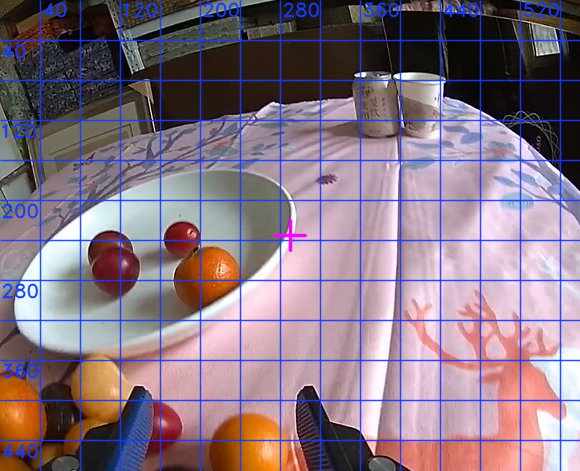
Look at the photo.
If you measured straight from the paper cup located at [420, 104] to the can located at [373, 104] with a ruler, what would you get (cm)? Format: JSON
{"answer_cm": 7}

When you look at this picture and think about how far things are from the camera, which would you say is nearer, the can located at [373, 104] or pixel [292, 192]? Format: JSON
{"answer": "pixel [292, 192]"}

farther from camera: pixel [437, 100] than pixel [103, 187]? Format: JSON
{"answer": false}

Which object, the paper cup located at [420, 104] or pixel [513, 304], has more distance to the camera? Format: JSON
{"answer": "paper cup located at [420, 104]"}

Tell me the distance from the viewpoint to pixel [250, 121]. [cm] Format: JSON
{"answer_cm": 66}

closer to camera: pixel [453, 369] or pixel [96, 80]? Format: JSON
{"answer": "pixel [453, 369]"}

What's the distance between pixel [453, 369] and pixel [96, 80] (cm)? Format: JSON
{"answer_cm": 165}

